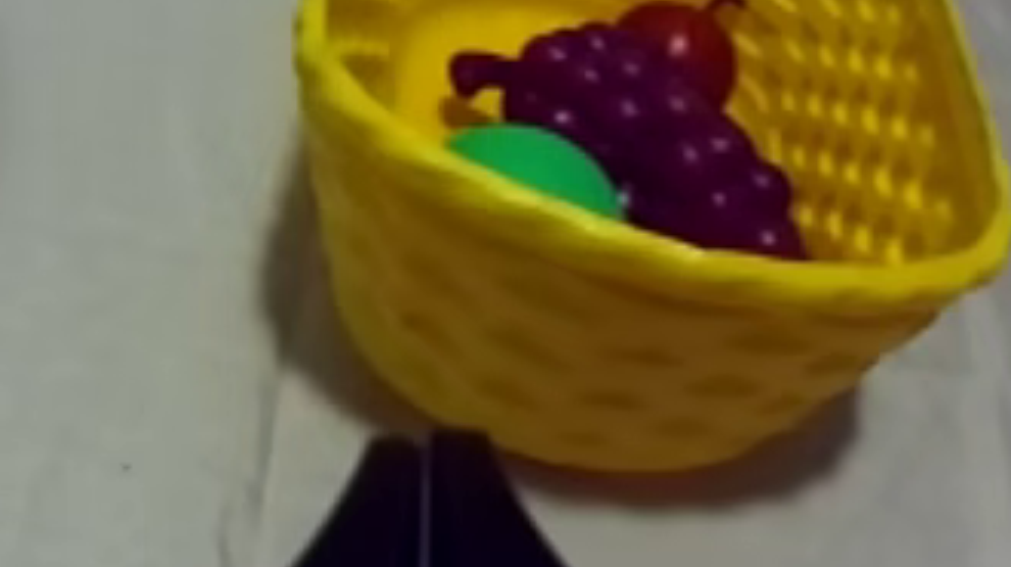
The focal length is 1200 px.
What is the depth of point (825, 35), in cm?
39.2
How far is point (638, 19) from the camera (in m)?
0.393
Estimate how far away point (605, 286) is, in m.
0.239
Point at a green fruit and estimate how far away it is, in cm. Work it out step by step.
Position in the image: (549, 148)
Endpoints: (466, 129), (613, 190)
Size in pixels = sqrt((613 - 466)**2 + (190 - 129)**2) = 159 px
Physical size ~ 4.2 cm
Distance = focal length * physical size / size in pixels = 1200 * 4.2 / 159 = 31.7 cm
